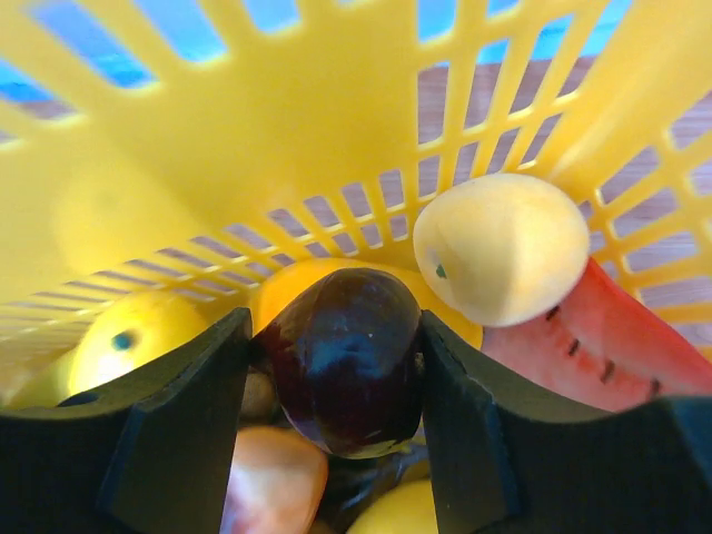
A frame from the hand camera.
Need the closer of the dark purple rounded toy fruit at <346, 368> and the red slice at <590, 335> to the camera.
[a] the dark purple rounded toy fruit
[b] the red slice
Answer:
[a]
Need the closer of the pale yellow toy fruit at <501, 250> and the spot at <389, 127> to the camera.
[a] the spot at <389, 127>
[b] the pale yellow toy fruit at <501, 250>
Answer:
[a]
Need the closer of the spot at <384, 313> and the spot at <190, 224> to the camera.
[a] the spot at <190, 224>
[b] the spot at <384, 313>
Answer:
[b]
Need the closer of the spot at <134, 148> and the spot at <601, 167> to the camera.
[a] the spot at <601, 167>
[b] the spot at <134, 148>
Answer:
[b]
